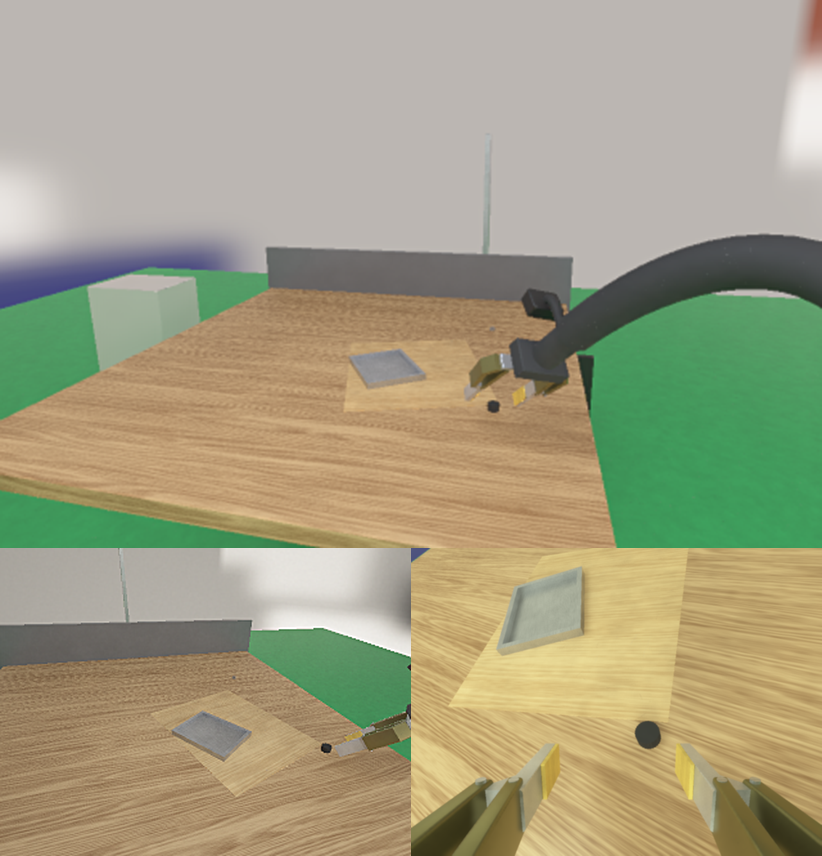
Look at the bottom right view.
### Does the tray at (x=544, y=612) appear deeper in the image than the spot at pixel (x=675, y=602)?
Yes.

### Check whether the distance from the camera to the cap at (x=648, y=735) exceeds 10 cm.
Yes.

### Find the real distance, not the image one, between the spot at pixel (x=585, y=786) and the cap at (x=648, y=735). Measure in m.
My estimate is 0.068 m.

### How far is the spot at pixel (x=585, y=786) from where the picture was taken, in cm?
I'd estimate 20.5 cm.

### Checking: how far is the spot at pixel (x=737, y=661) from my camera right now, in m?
Roughly 0.233 m from the viewpoint.

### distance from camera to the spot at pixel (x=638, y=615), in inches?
Estimated at 12.0 in.

